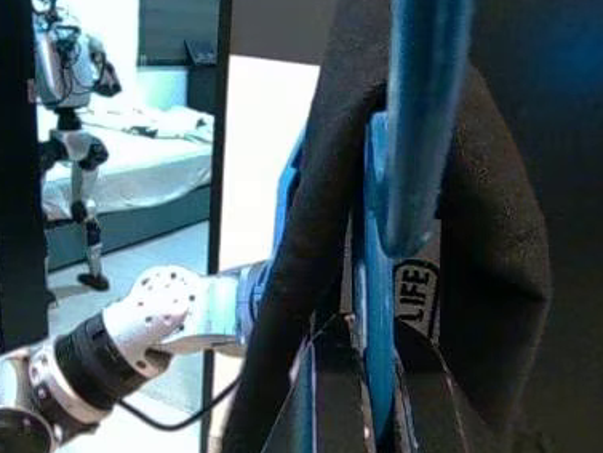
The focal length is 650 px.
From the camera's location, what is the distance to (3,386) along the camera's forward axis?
41.2cm

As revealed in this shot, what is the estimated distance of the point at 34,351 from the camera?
43.7 centimetres

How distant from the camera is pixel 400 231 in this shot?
0.226 ft

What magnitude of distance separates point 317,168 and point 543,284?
0.051 m

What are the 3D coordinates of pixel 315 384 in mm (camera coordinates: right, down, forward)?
(2, 19, 78)

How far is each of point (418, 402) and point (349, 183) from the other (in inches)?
1.43

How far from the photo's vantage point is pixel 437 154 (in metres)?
0.062

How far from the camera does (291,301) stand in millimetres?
113

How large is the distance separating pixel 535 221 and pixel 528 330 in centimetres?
2.2

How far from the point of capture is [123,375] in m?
0.418

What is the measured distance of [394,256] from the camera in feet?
0.239

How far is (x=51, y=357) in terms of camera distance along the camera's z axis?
0.425 metres

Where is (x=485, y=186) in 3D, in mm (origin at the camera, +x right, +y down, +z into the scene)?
(32, -7, 111)

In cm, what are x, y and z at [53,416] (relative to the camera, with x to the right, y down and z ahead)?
(-16.2, 12.4, 42.0)

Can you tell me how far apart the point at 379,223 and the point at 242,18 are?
108.5 centimetres

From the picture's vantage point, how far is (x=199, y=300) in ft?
1.265
